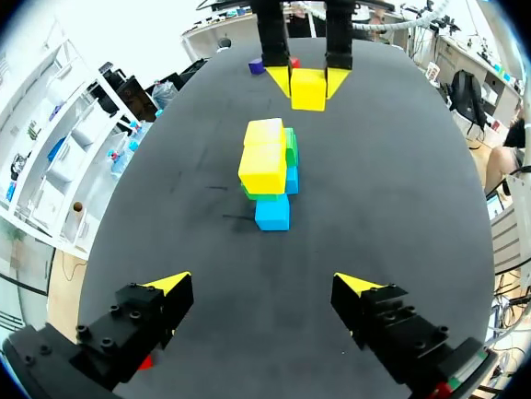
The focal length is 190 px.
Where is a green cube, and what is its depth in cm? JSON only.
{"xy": [292, 159], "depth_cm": 19.5}
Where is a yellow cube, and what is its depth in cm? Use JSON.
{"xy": [308, 81], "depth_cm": 13.9}
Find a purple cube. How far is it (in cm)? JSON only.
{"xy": [257, 67], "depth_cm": 36.9}
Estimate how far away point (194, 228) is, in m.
0.236
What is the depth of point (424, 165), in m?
0.195
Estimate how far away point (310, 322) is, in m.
0.158
